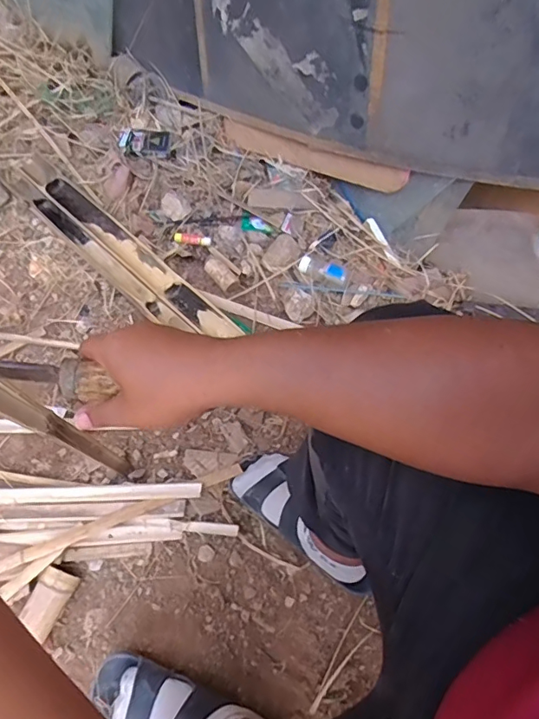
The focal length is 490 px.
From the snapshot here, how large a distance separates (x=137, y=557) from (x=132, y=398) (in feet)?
1.548

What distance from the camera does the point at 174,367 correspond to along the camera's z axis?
1.109 ft

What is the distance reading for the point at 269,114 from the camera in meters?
0.981

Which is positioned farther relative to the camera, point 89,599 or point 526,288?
point 526,288

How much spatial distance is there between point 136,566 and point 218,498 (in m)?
0.152

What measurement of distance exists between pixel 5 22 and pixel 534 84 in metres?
1.290

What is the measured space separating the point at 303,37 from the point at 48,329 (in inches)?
27.31

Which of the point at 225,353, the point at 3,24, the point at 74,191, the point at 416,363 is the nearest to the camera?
the point at 416,363

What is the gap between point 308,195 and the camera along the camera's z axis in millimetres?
1005

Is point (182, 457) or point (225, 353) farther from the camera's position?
point (182, 457)

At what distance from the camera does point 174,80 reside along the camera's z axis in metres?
1.152

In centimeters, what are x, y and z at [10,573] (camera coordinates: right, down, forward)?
(-37.0, 30.7, 70.0)

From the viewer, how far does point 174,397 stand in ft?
1.103

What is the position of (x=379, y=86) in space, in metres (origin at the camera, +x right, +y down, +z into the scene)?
(0.179, -0.447, 0.800)

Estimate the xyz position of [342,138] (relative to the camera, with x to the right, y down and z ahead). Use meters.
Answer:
(0.135, -0.409, 0.904)

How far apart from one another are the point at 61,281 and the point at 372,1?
2.384ft

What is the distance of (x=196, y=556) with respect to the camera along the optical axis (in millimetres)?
720

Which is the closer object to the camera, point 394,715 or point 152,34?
point 394,715

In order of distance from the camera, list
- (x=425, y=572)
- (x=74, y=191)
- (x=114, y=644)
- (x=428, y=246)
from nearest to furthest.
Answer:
(x=425, y=572) → (x=114, y=644) → (x=428, y=246) → (x=74, y=191)

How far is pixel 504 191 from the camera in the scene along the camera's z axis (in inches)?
33.05

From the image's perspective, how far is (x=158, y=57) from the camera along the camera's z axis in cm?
115.4

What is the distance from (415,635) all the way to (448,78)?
2.439ft

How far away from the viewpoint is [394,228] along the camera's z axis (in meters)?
0.956
